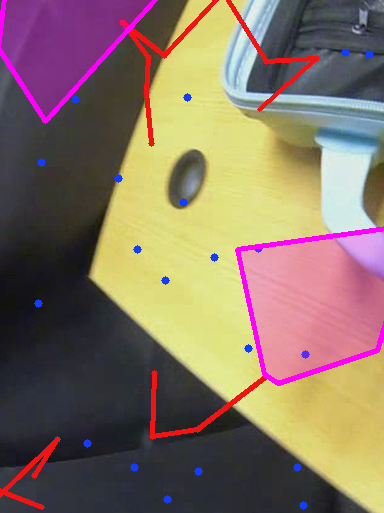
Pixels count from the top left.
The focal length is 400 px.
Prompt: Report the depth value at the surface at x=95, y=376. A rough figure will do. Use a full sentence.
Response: The camera sees the surface at x=95, y=376 at a depth of 0.44 meters.

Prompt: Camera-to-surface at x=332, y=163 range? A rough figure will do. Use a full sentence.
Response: The surface at x=332, y=163 appears at a camera distance of 0.16 meters.

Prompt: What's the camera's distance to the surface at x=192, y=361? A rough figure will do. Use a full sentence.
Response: The photo places the surface at x=192, y=361 at a depth of 0.27 meters.

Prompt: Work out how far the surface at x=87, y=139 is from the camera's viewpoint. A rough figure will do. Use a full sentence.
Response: The depth at the surface at x=87, y=139 is 0.38 meters.

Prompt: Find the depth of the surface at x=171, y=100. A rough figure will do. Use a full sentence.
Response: The range from the camera to the surface at x=171, y=100 is 0.37 meters.

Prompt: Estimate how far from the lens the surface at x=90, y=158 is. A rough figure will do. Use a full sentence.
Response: The depth at the surface at x=90, y=158 is 0.39 meters.

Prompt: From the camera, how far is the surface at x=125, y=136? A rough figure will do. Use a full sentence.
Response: The depth of the surface at x=125, y=136 is 0.41 meters.

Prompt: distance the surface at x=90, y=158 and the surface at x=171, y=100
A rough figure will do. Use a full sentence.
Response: From the surface at x=90, y=158 to the surface at x=171, y=100 it is 0.11 meters.

